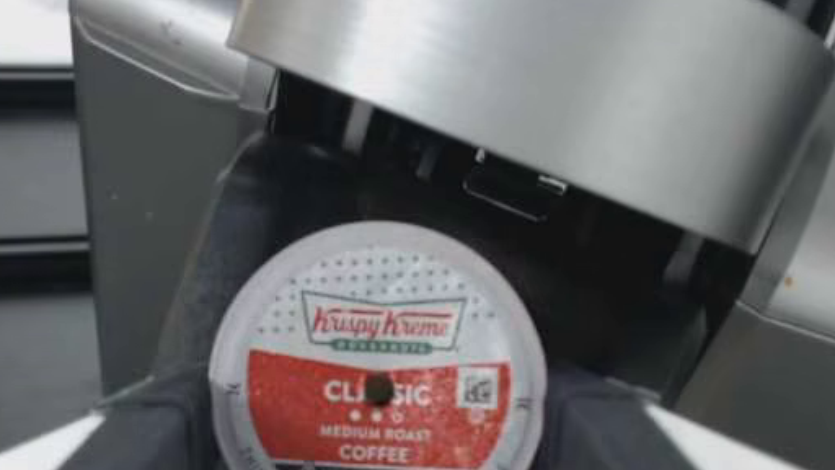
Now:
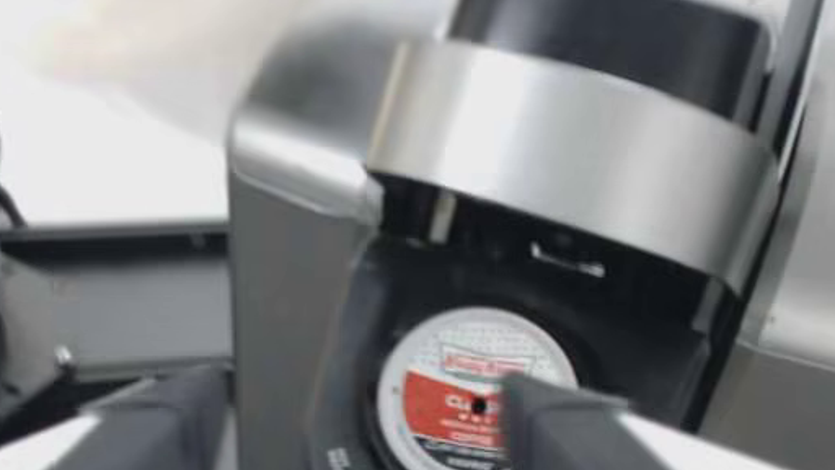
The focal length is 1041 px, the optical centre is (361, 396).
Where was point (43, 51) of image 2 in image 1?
out of view
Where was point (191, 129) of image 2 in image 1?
out of view
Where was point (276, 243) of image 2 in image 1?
[135, 131]
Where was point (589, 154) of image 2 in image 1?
[571, 54]
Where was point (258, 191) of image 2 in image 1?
[112, 57]
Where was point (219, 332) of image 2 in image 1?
hidden
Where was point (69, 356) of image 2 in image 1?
out of view
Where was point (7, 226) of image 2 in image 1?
out of view
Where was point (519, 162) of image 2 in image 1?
[459, 60]
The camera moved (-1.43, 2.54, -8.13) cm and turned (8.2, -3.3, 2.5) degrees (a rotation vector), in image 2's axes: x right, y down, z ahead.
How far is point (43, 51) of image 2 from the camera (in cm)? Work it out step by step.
Match in image 1: out of view, so can't triangulate
Depth by eye: about 90.3 cm
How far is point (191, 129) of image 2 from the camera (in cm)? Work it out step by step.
Match in image 1: out of view, so can't triangulate
Depth by eye: about 92.6 cm
